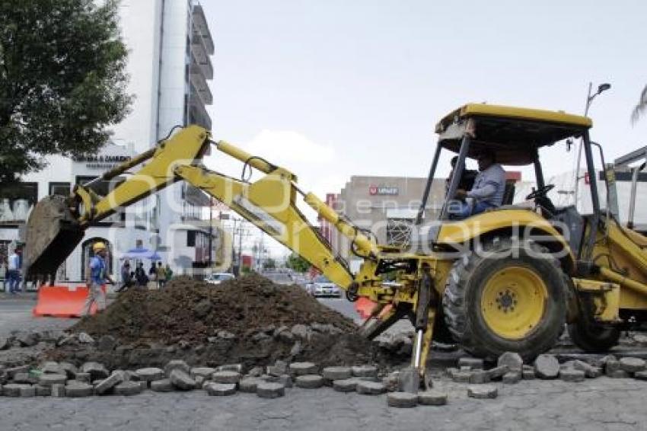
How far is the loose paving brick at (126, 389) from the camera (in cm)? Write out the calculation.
Edges: (113, 388), (143, 388)
Physical size: about 27.1 cm
Size in the image = 143 - 113 = 30 px
Focal length: about 710 px
Depth = focal length * physical size / size in the image = 710 * 27.1 / 30 = 641.4 cm
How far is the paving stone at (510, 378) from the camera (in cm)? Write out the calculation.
Edges: (502, 377), (521, 377)
Physical size: about 18.5 cm
Size in the image = 521 - 502 = 19 px
Depth = focal length * physical size / size in the image = 710 * 18.5 / 19 = 691.3 cm
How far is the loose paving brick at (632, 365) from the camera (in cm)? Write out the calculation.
Edges: (619, 364), (646, 364)
Physical size: about 27.2 cm
Size in the image = 646 - 619 = 27 px
Depth = focal length * physical size / size in the image = 710 * 27.2 / 27 = 715.3 cm
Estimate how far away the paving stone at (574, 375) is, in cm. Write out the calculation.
Edges: (559, 374), (585, 375)
Physical size: about 25.1 cm
Size in the image = sqrt((585 - 559)^2 + (375 - 374)^2) = 26 px
Depth = focal length * physical size / size in the image = 710 * 25.1 / 26 = 685.4 cm
